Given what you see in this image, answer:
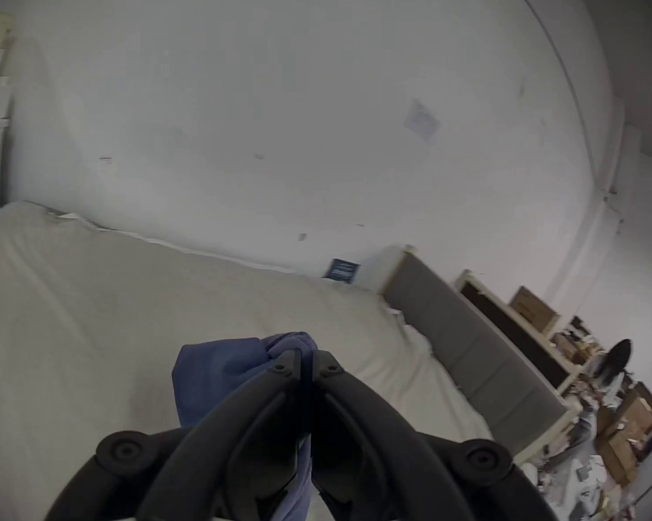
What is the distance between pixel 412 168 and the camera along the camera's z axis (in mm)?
1243

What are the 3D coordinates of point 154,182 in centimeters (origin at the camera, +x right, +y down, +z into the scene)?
(-70.7, -32.0, 84.8)

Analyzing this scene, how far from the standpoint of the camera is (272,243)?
3.875 feet

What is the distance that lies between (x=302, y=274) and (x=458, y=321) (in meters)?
0.776

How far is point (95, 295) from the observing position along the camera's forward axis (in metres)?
0.497

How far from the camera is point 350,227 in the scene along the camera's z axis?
1.295m

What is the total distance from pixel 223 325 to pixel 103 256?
1.620 ft

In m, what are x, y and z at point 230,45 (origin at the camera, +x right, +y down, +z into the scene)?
(-0.358, -0.834, 0.684)

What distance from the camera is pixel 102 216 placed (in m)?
0.808

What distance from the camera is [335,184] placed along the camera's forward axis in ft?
3.757

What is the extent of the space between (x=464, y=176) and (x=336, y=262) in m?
0.989

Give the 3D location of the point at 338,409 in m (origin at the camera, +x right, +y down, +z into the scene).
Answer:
(0.005, 0.047, 0.071)

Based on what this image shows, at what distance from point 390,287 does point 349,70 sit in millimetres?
1140

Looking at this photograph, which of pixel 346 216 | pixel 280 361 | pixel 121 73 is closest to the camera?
pixel 280 361

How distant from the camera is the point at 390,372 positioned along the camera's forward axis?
0.841m

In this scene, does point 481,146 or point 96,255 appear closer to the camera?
point 96,255

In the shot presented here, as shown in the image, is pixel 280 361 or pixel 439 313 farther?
pixel 439 313

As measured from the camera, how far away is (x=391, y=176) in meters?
1.227

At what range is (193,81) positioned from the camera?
28.00 inches

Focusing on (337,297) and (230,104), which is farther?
(337,297)

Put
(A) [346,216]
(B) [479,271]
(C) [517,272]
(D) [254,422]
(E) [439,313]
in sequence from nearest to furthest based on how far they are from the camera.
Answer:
(D) [254,422], (E) [439,313], (A) [346,216], (B) [479,271], (C) [517,272]

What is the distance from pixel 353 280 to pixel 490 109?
142.8 centimetres

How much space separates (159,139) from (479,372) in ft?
5.159
